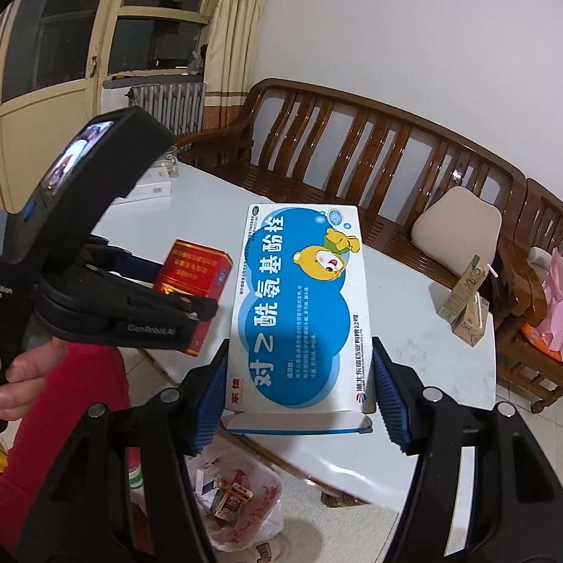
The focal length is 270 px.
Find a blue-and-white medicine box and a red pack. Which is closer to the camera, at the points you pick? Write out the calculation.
Blue-and-white medicine box: at (299, 312), depth: about 11.3 cm
Red pack: at (196, 272), depth: about 20.4 cm
Comparison: 11.3 < 20.4
Answer: blue-and-white medicine box
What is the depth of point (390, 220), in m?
1.347
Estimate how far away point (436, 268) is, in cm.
108.1
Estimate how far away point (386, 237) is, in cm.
118.6
